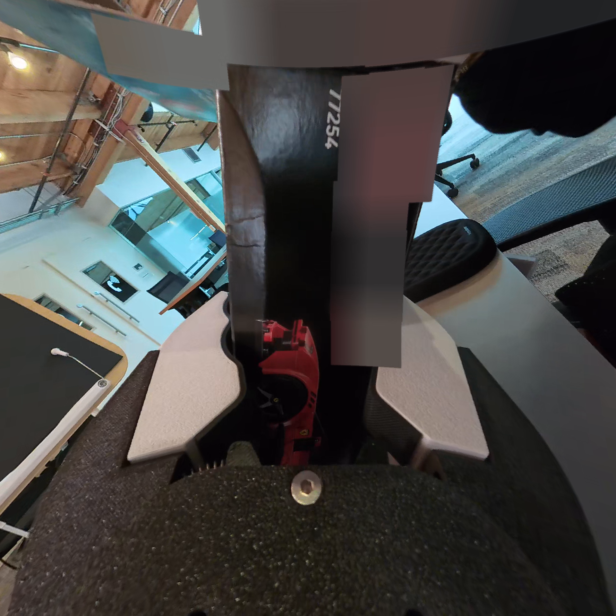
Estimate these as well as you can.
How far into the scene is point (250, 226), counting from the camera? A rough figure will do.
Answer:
7 cm
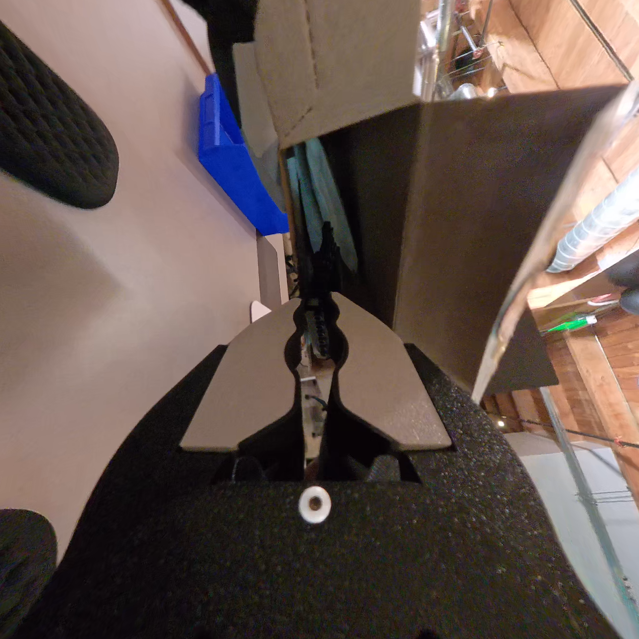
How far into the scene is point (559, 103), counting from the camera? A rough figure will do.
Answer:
8 cm
